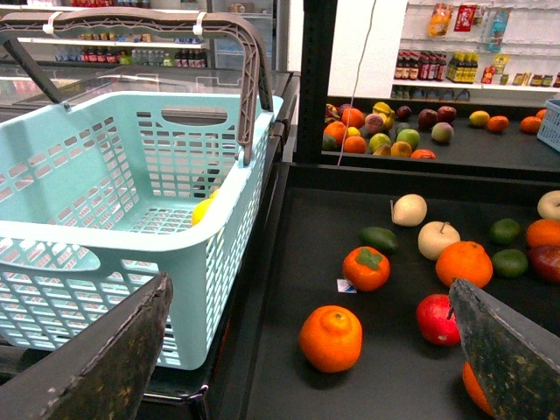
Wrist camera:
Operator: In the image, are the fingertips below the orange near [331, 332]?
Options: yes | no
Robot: no
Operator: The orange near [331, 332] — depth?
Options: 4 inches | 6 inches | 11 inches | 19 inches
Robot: 19 inches
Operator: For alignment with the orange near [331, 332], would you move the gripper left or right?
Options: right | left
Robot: right
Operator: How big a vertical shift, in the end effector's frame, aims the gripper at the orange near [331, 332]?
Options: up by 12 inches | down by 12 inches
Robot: down by 12 inches
